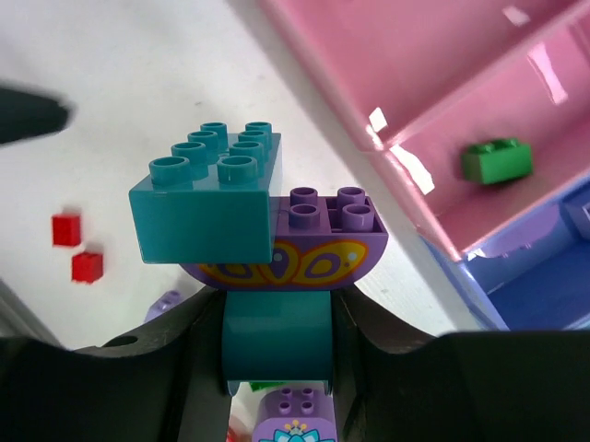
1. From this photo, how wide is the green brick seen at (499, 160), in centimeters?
around 2.7 cm
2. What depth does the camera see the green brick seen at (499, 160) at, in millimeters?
around 228 mm
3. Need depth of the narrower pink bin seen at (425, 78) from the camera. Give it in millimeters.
around 249 mm
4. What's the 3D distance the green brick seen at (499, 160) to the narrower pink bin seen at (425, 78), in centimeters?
around 7.5 cm
